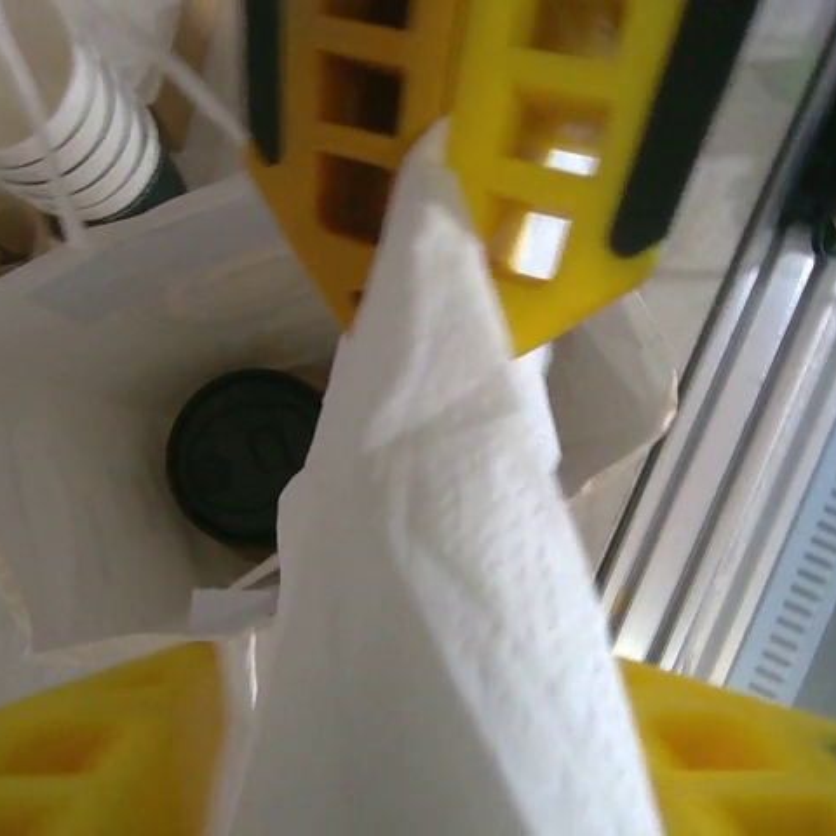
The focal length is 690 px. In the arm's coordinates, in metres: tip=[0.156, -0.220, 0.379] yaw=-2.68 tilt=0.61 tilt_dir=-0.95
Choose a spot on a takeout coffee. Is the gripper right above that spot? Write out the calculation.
Takeout coffee: pixel (246, 457)
Going straight down, the gripper lands at: (377, 679)
Error right in the picture ~ -0.085 m
Error up in the picture ~ 0.052 m
Picture right, in the arm's axes = (cos(yaw), sin(yaw)) = (cos(-2.68), sin(-2.68)) = (-0.895, -0.445)
Picture up, in the arm's axes = (-sin(yaw), cos(yaw)) = (0.445, -0.895)
Move = error right * picture right + error up * picture up = -0.085 * (-0.895, -0.445) + 0.052 * (0.445, -0.895) = (0.099, -0.009) m
Target = tip + move = (0.156, -0.220) + (0.099, -0.009) = (0.255, -0.229) m
Distance to move = sqrt(0.099**2 + (-0.009)**2) = 0.099 m
Lined up (within 0.02 m)? 0.099 >= 0.02, so no
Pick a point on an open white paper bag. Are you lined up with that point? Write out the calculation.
Open white paper bag: pixel (51, 401)
Going straight down, the gripper lands at: (377, 679)
Error right in the picture ~ -0.152 m
Error up in the picture ~ 0.071 m
Picture right, in the arm's axes = (cos(yaw), sin(yaw)) = (cos(-2.68), sin(-2.68)) = (-0.895, -0.445)
Picture up, in the arm's axes = (-sin(yaw), cos(yaw)) = (0.445, -0.895)
Move = error right * picture right + error up * picture up = -0.152 * (-0.895, -0.445) + 0.071 * (0.445, -0.895) = (0.168, 0.004) m
Target = tip + move = (0.156, -0.220) + (0.168, 0.004) = (0.324, -0.216) m
Distance to move = sqrt(0.168**2 + 0.004**2) = 0.168 m
Lined up (within 0.02 m)? 0.168 >= 0.02, so no
